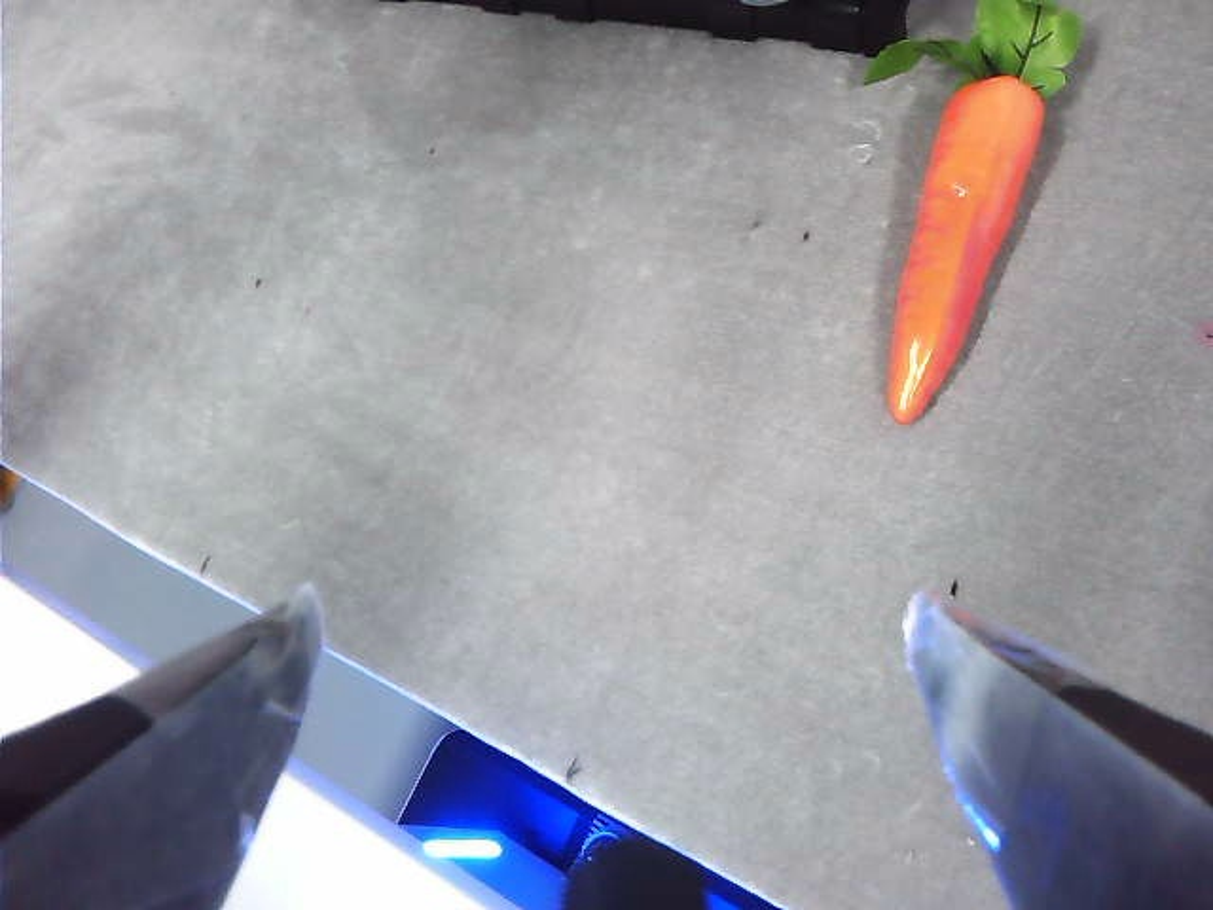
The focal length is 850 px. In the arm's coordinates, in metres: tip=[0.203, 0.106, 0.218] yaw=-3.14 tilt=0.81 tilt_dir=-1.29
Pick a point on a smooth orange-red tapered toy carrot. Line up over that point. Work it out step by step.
Smooth orange-red tapered toy carrot: pixel (988, 137)
Spot straight below the gripper: (771, 732)
Gap right in the image ≈ 0.100 m
Gap up in the image ≈ 0.214 m
Image right, in the arm's axes = (cos(yaw), sin(yaw)) = (cos(-3.14), sin(-3.14)) = (-1.000, -0.002)
Image up, in the arm's axes = (-sin(yaw), cos(yaw)) = (0.002, -1.000)
Move = gap right * image right + gap up * image up = 0.100 * (-1.000, -0.002) + 0.214 * (0.002, -1.000) = (-0.100, -0.214) m
Goal = tip + move = (0.203, 0.106) + (-0.100, -0.214) = (0.103, -0.108) m
Length of the move = sqrt((-0.100)^2 + (-0.214)^2) = 0.236 m
Lined up before the move (within 0.02 m)? 0.236 >= 0.02, so no
